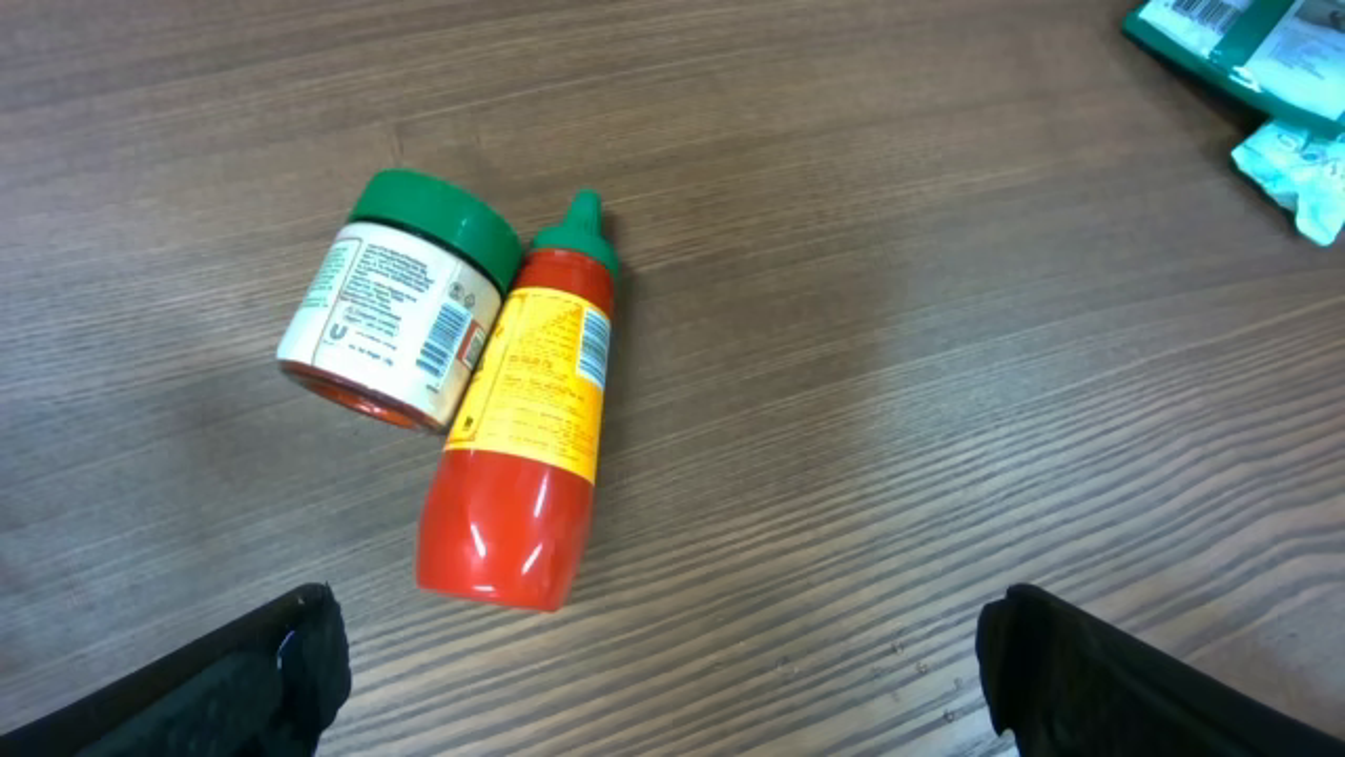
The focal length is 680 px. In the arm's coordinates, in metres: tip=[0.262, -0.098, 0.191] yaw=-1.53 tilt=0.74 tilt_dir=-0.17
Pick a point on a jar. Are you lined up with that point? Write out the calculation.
Jar: pixel (400, 308)
Going straight down, the gripper lands at: (578, 583)
Offset right in the picture ≈ -0.070 m
Offset up in the picture ≈ 0.093 m
Picture right, in the arm's axes = (cos(yaw), sin(yaw)) = (cos(-1.53), sin(-1.53)) = (0.041, -0.999)
Picture up, in the arm's axes = (-sin(yaw), cos(yaw)) = (0.999, 0.041)
Move = offset right × picture right + offset up × picture up = -0.070 × (0.041, -0.999) + 0.093 × (0.999, 0.041) = (0.090, 0.074) m
New position = tip + move = (0.262, -0.098) + (0.090, 0.074) = (0.352, -0.024) m
Distance to move = √(0.090² + 0.074²) = 0.117 m
Lined up (within 0.02 m)? 0.117 ≥ 0.02, so no
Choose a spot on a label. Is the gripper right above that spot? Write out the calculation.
Label: pixel (530, 417)
Going straight down, the gripper lands at: (578, 583)
Offset right in the picture ≈ -0.024 m
Offset up in the picture ≈ 0.059 m
Picture right, in the arm's axes = (cos(yaw), sin(yaw)) = (cos(-1.53), sin(-1.53)) = (0.041, -0.999)
Picture up, in the arm's axes = (-sin(yaw), cos(yaw)) = (0.999, 0.041)
Move = offset right × picture right + offset up × picture up = -0.024 × (0.041, -0.999) + 0.059 × (0.999, 0.041) = (0.058, 0.026) m
New position = tip + move = (0.262, -0.098) + (0.058, 0.026) = (0.320, -0.072) m
Distance to move = √(0.058² + 0.026²) = 0.064 m
Lined up (within 0.02 m)? 0.064 ≥ 0.02, so no
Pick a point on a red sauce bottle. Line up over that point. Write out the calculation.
Red sauce bottle: pixel (507, 516)
Going straight down, the gripper lands at: (578, 583)
Offset right in the picture ≈ -0.029 m
Offset up in the picture ≈ 0.023 m
Picture right, in the arm's axes = (cos(yaw), sin(yaw)) = (cos(-1.53), sin(-1.53)) = (0.041, -0.999)
Picture up, in the arm's axes = (-sin(yaw), cos(yaw)) = (0.999, 0.041)
Move = offset right × picture right + offset up × picture up = -0.029 × (0.041, -0.999) + 0.023 × (0.999, 0.041) = (0.022, 0.030) m
New position = tip + move = (0.262, -0.098) + (0.022, 0.030) = (0.284, -0.068) m
Distance to move = √(0.022² + 0.030²) = 0.037 m
Lined up before the move (within 0.02 m)? 0.037 ≥ 0.02, so no
